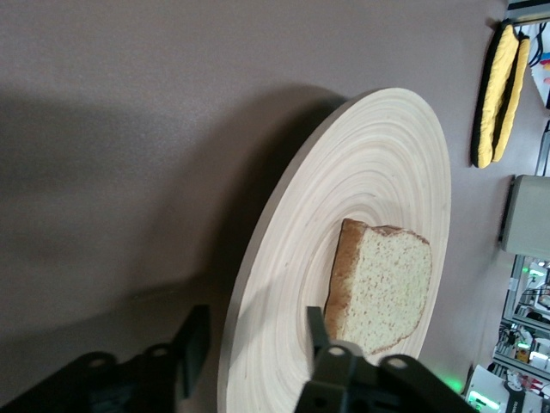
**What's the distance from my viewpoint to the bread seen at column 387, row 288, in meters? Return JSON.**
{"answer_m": 0.287}

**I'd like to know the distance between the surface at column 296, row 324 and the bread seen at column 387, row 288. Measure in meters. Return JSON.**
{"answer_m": 0.099}

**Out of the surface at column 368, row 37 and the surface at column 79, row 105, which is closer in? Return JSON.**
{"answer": "surface at column 79, row 105"}

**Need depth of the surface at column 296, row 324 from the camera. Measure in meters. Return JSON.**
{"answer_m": 0.231}

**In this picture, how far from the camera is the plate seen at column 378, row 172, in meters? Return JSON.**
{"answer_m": 0.266}

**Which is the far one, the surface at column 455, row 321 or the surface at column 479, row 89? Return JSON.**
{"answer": "surface at column 455, row 321"}

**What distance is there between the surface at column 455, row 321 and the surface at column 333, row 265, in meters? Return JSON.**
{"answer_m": 0.641}

